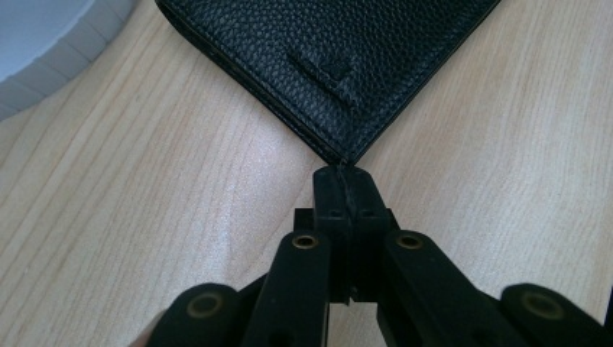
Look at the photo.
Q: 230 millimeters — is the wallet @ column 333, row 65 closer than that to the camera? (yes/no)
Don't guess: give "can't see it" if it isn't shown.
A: Yes
